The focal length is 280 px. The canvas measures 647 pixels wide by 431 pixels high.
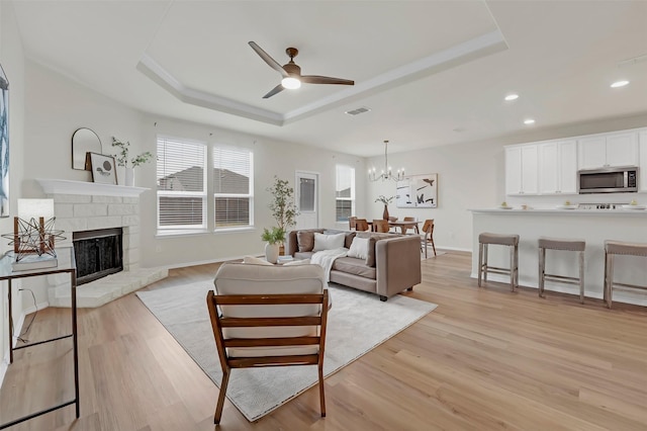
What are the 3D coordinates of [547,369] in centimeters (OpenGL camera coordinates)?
(160, -110, -203)

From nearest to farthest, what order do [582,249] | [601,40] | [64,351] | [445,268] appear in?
[64,351]
[601,40]
[582,249]
[445,268]

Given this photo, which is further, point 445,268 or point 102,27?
point 445,268

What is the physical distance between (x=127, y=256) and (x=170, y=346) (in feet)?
9.06

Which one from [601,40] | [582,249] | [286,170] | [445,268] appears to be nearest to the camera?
[601,40]

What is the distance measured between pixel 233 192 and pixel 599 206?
22.8 ft

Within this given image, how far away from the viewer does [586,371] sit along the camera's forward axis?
201 centimetres

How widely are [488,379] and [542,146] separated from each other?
561cm

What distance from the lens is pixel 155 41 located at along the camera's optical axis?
119 inches

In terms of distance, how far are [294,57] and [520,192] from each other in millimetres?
5409

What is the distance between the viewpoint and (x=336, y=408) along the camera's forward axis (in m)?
1.66

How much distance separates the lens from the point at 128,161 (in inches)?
180

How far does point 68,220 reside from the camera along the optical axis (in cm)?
349

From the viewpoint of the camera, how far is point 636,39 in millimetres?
2709

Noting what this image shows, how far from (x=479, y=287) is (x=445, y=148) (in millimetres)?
4489

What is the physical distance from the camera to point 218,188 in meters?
5.83

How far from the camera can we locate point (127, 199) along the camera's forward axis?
445 cm

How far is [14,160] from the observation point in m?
2.55

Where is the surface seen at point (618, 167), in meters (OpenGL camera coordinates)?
(5.10, 0.83, -4.93)

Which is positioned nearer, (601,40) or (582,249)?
(601,40)

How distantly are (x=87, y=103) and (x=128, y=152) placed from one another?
0.87 metres

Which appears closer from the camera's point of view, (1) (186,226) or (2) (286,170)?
(1) (186,226)

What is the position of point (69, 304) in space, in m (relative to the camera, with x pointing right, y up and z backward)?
(-3.00, -1.04, -3.36)
